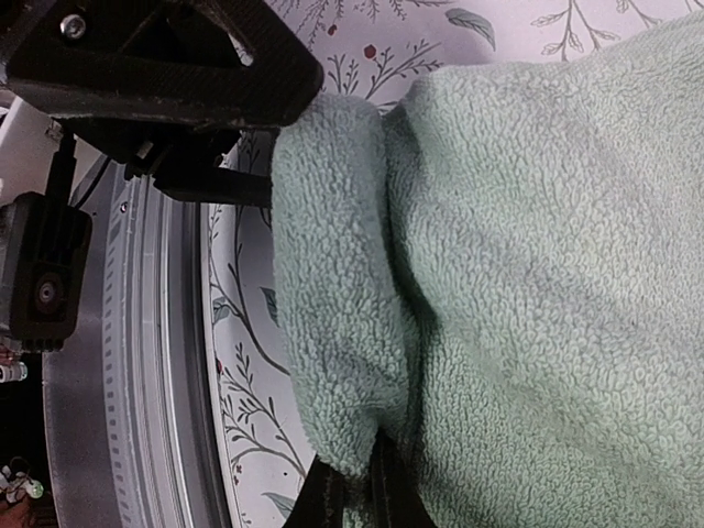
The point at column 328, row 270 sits 9 cm from the camera.
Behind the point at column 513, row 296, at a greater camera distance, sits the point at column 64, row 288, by 3 cm.
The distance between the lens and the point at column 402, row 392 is 9 cm.
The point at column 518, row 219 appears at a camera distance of 9 cm.
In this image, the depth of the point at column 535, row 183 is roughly 8 cm.
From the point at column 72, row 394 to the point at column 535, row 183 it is 47 cm.
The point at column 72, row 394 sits 33 cm from the camera.
